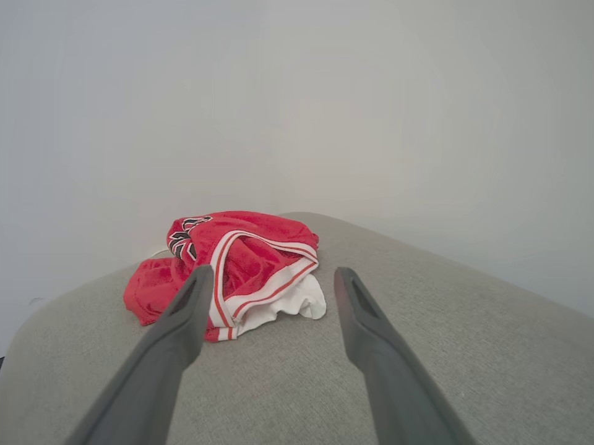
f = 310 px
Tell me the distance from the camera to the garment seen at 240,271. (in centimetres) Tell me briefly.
I'd say 32.7 centimeters.
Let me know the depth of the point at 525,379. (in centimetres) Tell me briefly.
Roughly 23.9 centimeters from the viewpoint.
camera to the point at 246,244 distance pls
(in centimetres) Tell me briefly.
Looks like 33.5 centimeters.
